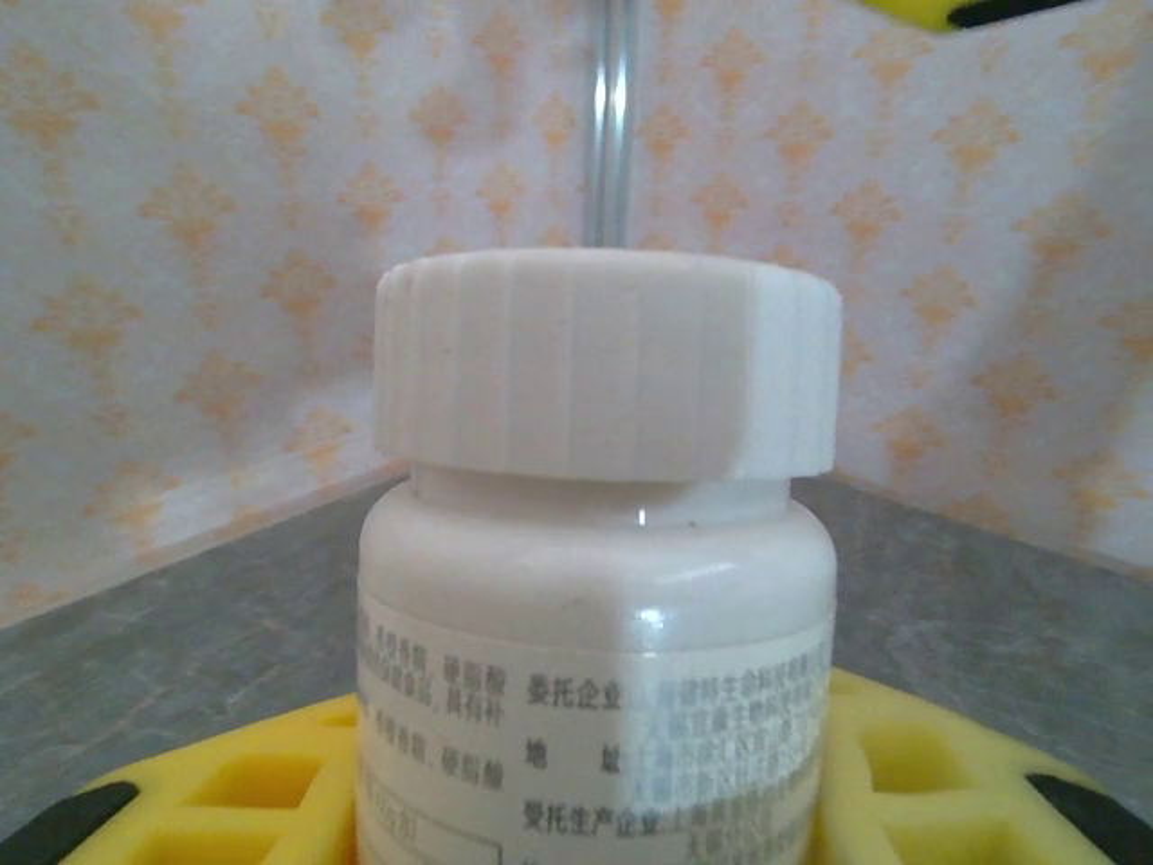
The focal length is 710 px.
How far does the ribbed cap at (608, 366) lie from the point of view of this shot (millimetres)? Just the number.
48
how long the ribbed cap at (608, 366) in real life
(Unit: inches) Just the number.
1.5
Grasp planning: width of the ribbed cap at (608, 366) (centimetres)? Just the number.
1.6
